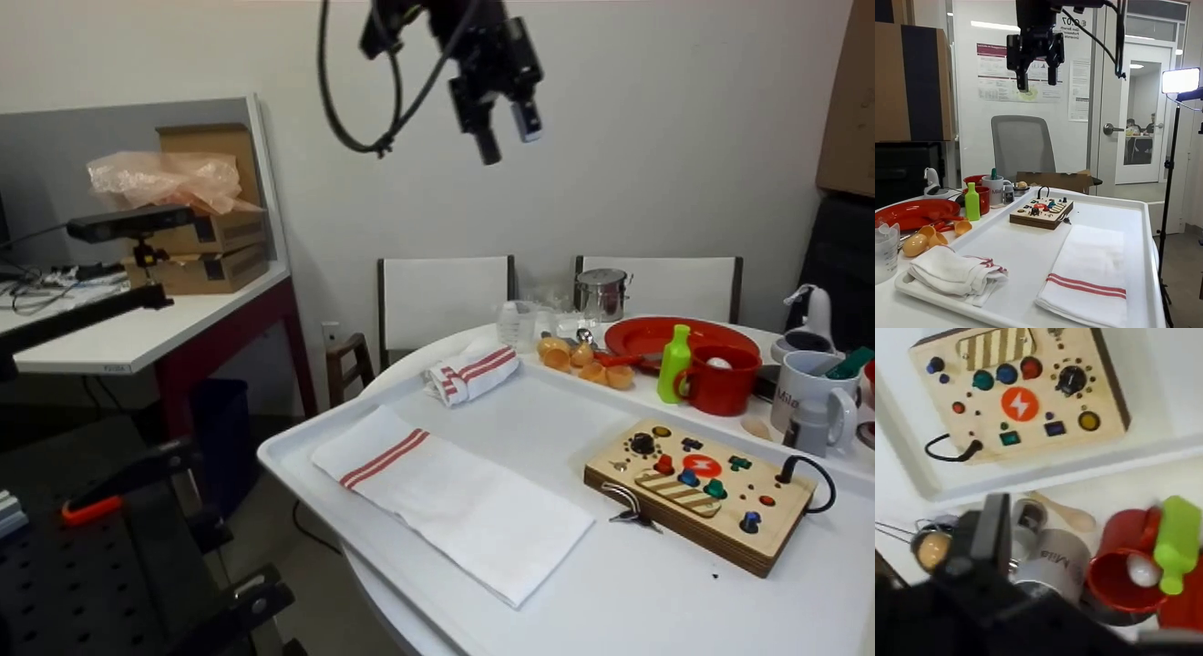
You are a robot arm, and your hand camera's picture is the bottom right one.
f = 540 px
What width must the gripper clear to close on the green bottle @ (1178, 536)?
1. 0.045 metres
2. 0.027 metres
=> 1. 0.045 metres
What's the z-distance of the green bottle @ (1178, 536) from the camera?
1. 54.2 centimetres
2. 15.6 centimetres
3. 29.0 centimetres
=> 1. 54.2 centimetres
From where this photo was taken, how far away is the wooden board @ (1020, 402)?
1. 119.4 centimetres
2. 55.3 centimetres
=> 2. 55.3 centimetres
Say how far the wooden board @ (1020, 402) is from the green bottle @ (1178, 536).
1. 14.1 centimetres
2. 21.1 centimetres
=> 2. 21.1 centimetres
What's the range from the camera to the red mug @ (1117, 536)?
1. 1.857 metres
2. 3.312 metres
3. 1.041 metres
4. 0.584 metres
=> 4. 0.584 metres
